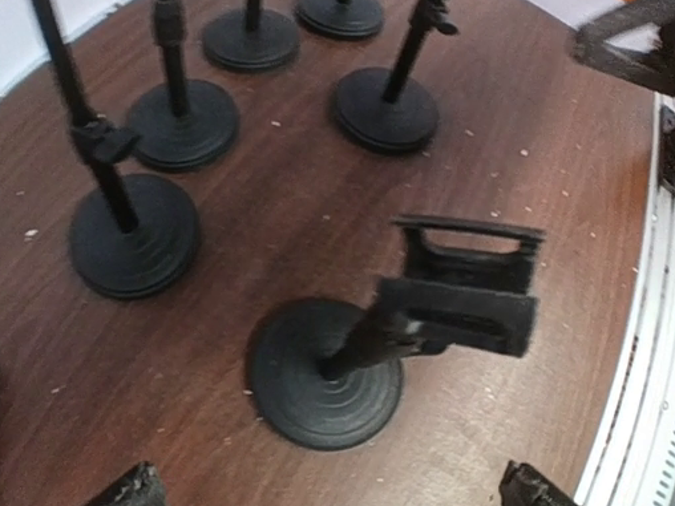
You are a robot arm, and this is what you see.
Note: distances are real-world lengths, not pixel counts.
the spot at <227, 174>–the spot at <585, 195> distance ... 38.7 centimeters.
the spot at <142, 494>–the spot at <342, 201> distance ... 33.3 centimeters.
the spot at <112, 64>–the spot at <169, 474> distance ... 41.8 centimeters.
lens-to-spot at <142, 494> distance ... 8.0 centimeters.
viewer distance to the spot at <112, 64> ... 42.5 centimeters.
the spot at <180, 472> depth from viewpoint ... 27.9 centimeters.
